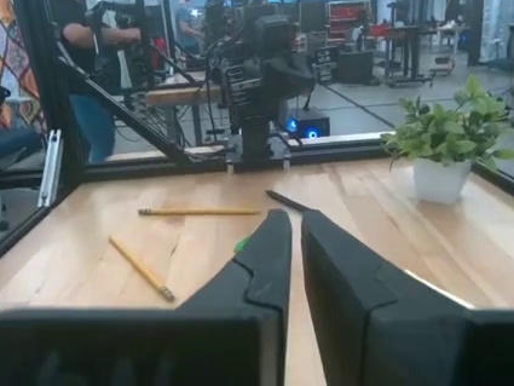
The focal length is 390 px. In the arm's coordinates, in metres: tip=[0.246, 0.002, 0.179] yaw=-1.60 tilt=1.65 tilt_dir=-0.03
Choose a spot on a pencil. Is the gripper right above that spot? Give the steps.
Pencil: at (148, 275)
Spot straight below the gripper: below the image
Gap right in the image ≈ -0.152 m
Gap up in the image ≈ 0.287 m
Image right, in the arm's axes = (cos(yaw), sin(yaw)) = (cos(-1.60), sin(-1.60)) = (-0.029, -1.000)
Image up, in the arm's axes = (-sin(yaw), cos(yaw)) = (1.000, -0.029)
Move = gap right × image right + gap up × image up = -0.152 × (-0.029, -1.000) + 0.287 × (1.000, -0.029) = (0.291, 0.144) m
Target = tip + move = (0.246, 0.002) + (0.291, 0.144) = (0.537, 0.146) m
Length of the move = √(0.291² + 0.144²) = 0.325 m
Lined up (within 0.02 m)? 0.325 ≥ 0.02, so no
